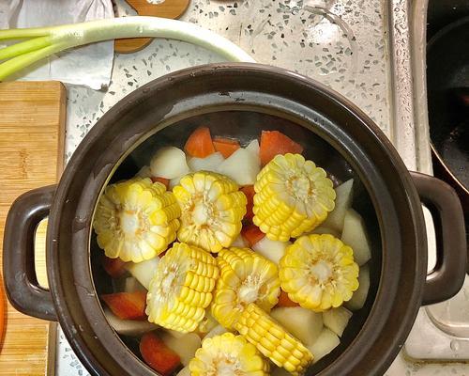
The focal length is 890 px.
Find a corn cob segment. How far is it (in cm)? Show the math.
Pixel: (136, 220)
Endpoints: (98, 243), (173, 196)
Size in pixels = sqrt((173 - 98)^2 + (243 - 196)^2) = 89 px
Real size ≈ 5.4 cm
Distance from the camera = focal length * real size / size in pixels = 890 * 5.4 / 89 = 54.0 cm
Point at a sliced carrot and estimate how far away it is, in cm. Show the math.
Pixel: (277, 146)
Endpoints: (260, 147), (300, 145)
Size in pixels = sqrt((300 - 260)^2 + (147 - 145)^2) = 40 px
Real size ≈ 2.5 cm
Distance from the camera = focal length * real size / size in pixels = 890 * 2.5 / 40 = 55.6 cm
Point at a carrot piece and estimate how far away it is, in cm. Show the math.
Pixel: (127, 305)
Endpoints: (101, 298), (144, 307)
Size in pixels = sqrt((144 - 101)^2 + (307 - 298)^2) = 44 px
Real size ≈ 2.7 cm
Distance from the camera = focal length * real size / size in pixels = 890 * 2.7 / 44 = 54.6 cm
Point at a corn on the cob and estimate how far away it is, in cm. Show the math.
Pixel: (182, 288)
Endpoints: (167, 327), (196, 247)
Size in pixels = sqrt((196 - 167)^2 + (327 - 247)^2) = 85 px
Real size ≈ 5.1 cm
Distance from the camera = focal length * real size / size in pixels = 890 * 5.1 / 85 = 53.4 cm
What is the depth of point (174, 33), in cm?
64.1
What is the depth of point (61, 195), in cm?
49.7
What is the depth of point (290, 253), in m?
0.542
